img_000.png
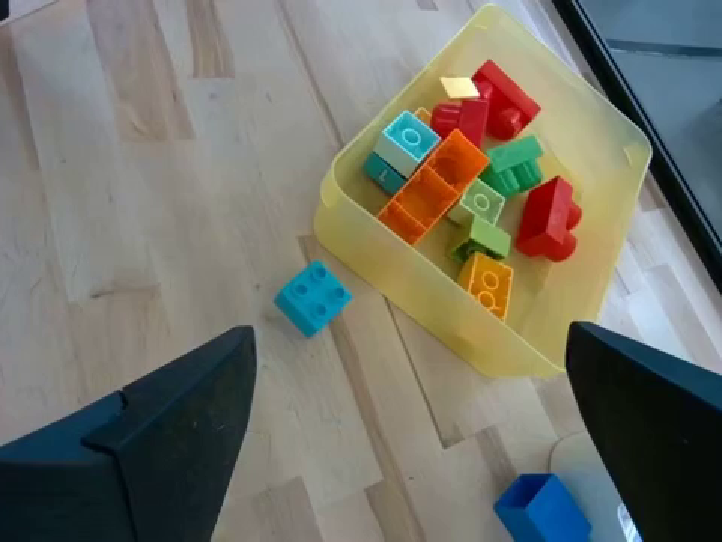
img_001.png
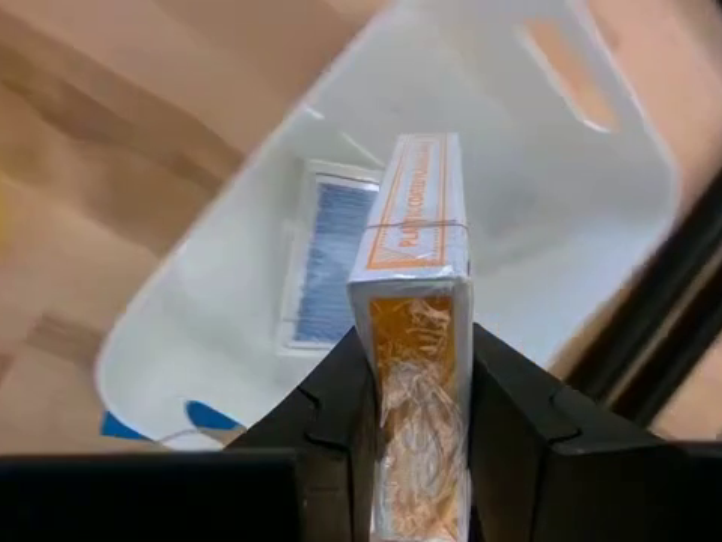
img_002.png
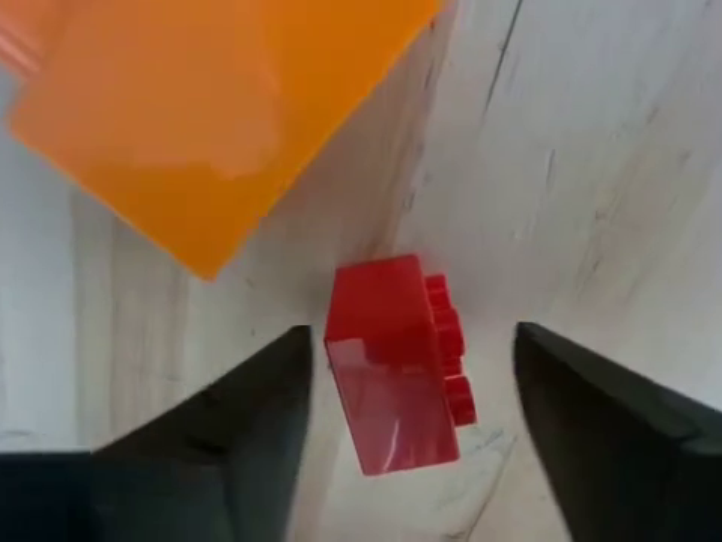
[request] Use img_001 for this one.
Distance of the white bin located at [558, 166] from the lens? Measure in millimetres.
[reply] 234 millimeters or so.
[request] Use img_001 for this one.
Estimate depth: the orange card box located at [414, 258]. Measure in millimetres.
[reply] Maybe 81 millimeters.
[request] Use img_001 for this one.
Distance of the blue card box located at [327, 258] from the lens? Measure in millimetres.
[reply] About 235 millimeters.
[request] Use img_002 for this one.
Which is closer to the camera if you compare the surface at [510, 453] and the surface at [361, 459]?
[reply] The surface at [361, 459] sits closer.
